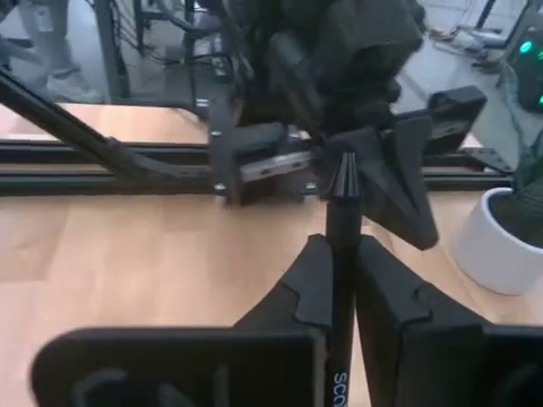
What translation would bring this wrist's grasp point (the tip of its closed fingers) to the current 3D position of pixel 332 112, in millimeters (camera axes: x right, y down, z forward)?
(19, -75, 120)

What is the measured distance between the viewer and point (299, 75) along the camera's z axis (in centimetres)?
25.6

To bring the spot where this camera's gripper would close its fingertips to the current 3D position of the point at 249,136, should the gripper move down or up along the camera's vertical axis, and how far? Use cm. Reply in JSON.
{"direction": "up", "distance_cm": 5.8}

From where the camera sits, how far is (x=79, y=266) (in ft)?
1.140

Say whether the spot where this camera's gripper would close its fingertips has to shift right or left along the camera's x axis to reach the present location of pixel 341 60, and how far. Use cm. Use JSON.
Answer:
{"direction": "right", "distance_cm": 2.2}

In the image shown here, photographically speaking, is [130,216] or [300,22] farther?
[130,216]

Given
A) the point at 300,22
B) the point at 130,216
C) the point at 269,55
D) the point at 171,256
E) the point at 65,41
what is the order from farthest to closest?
the point at 65,41 → the point at 130,216 → the point at 171,256 → the point at 269,55 → the point at 300,22

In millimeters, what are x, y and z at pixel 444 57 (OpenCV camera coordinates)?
(1587, -1348, 3269)

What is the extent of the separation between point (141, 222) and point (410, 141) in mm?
284

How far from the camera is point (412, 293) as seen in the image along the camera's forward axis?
7.2 cm

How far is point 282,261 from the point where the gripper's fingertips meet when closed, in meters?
0.274

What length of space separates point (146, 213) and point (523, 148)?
0.378 m

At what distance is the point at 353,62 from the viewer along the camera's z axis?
0.685ft

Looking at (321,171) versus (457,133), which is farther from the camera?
(457,133)

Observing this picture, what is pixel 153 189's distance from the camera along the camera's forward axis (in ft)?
1.384

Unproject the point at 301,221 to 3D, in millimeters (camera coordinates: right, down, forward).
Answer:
(35, 20, 424)

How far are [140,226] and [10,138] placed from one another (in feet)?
0.645

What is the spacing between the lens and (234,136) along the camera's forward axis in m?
0.214

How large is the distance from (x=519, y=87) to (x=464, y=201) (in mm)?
3098

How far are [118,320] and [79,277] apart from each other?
5.8 centimetres

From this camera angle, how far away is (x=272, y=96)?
12.85 inches

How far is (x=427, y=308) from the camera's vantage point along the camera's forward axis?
0.066 m

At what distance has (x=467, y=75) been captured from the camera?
3.054 metres

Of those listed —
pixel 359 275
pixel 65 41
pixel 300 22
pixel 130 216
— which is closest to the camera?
pixel 359 275

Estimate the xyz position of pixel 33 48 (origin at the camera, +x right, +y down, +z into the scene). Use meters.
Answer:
(-1.104, -0.725, 1.802)
